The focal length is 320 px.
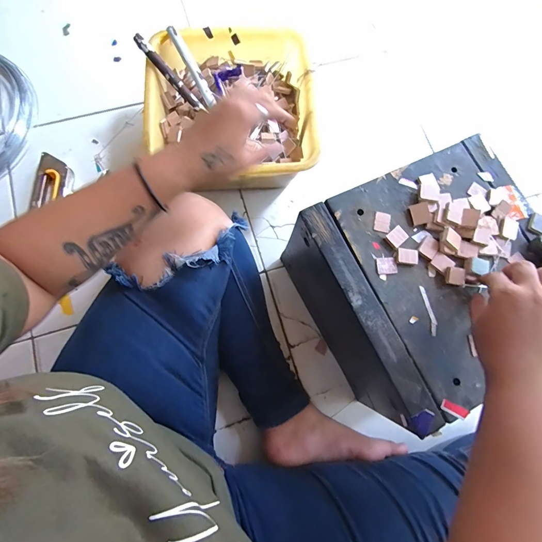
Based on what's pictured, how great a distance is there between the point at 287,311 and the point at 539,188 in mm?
578

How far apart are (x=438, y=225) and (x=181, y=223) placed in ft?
1.039

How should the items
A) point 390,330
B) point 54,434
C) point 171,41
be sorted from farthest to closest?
point 171,41, point 390,330, point 54,434

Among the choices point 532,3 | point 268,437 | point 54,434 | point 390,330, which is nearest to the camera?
point 54,434

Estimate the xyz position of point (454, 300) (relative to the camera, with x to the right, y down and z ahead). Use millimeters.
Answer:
(212, 34, 364)

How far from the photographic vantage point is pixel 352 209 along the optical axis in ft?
1.242

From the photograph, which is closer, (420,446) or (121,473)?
(121,473)

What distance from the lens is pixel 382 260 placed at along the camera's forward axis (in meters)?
0.367

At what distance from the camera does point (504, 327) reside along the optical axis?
283 mm

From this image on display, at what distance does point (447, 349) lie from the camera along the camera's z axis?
351mm

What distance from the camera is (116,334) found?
38.8 centimetres

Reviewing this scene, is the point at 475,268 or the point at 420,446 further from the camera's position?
the point at 420,446

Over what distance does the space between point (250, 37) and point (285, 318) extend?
48.9cm

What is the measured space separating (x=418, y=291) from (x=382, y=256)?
2.25 inches

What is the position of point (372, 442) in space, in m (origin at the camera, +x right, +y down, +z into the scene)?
(0.150, 0.251, 0.463)

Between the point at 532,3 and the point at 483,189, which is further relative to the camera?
the point at 532,3

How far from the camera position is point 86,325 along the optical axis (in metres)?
0.416

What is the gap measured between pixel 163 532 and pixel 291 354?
363 millimetres

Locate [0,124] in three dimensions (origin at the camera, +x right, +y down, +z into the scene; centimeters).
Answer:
(-52.0, -28.2, 60.5)

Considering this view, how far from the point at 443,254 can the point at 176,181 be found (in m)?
0.310

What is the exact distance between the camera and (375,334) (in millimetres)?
349

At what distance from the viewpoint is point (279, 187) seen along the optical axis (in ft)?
1.983

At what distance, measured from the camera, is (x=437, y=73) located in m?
0.704
